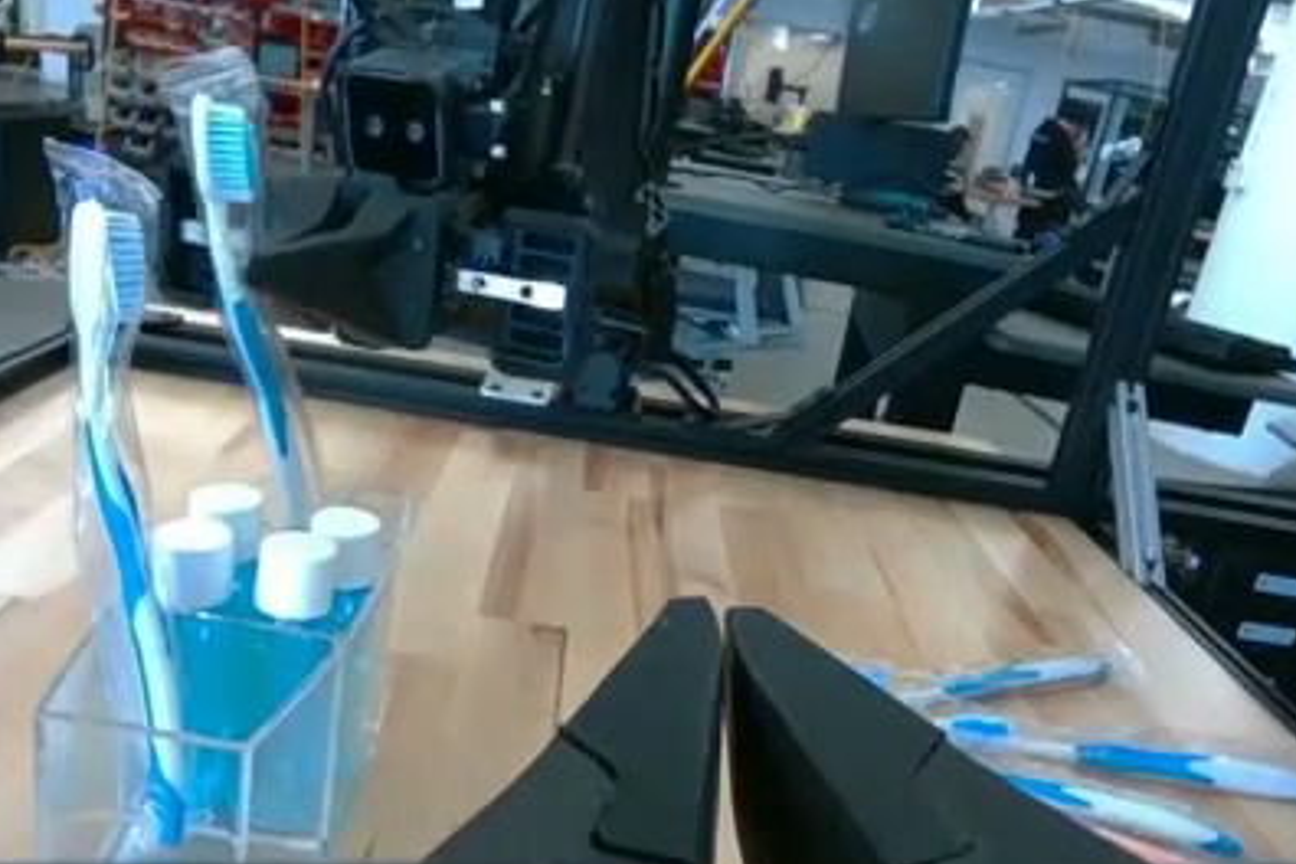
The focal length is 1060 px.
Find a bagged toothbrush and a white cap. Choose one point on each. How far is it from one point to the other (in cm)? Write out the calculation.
Bagged toothbrush: pixel (227, 145), depth ≈ 30.6 cm
White cap: pixel (292, 597), depth ≈ 33.3 cm
Difference in the image plane ≈ 13.5 cm
Depth difference = 33.3 − 30.6 = 2.7 cm
Total distance = √(difference in the image plane² + depth difference²) = √(13.5² + 2.7²) = 13.8 cm
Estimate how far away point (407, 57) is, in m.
0.438
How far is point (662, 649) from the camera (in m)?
0.094
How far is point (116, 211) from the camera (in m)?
0.257
